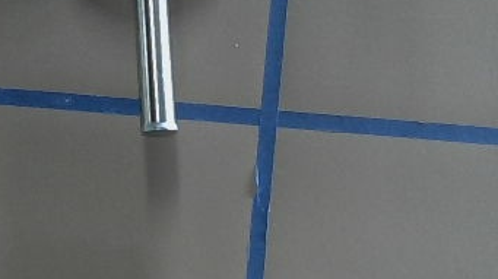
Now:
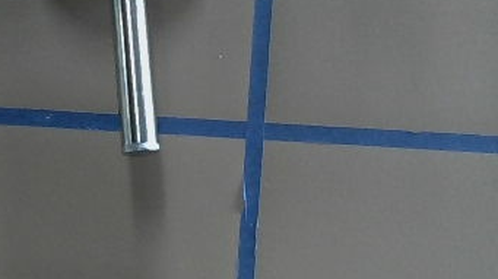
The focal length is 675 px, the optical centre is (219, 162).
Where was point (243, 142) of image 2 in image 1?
[256, 129]
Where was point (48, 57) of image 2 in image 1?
[69, 42]
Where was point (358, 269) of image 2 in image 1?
[366, 255]
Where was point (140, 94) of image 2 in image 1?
[160, 76]
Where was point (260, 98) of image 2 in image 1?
[274, 86]
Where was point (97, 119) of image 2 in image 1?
[115, 103]
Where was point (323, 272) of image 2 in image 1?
[332, 257]
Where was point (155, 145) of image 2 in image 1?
[174, 125]
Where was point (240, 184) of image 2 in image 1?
[252, 170]
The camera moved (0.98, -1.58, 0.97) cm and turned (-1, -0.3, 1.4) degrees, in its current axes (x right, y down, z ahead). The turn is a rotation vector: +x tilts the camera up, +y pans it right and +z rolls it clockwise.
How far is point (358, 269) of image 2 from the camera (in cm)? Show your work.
Match in image 1: (366, 255)
Lens distortion: small
Corrected for the turn = (366, 255) rotated by (1, 0.3, -1.4) degrees = (371, 239)
Disparity in y = 239 - 269 = -30 px
Pixels from centre = 239 - 162 = 77 px
Depth = (focal length * move down - pixels from centre * move ahead) / disparity = (675 * (-1.58) - 77 * 0.97) / (-30) = (-1066.5 - 74.69) / (-30) = -1141.19 / (-30) = 38.0 cm
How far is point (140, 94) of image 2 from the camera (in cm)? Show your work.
Match in image 1: (160, 76)
Lens distortion: small
Corrected for the turn = (160, 76) rotated by (1, 0.3, -1.4) degrees = (161, 65)
Disparity in y = 65 - 94 = -29 px
Pixels from centre = 65 - 162 = -97 px
Depth = (focal length * move down - pixels from centre * move ahead) / disparity = (675 * (-1.58) - (-97) * 0.97) / (-29) = (-1066.5 - (-94.09)) / (-29) = -972.41 / (-29) = 33.5 cm
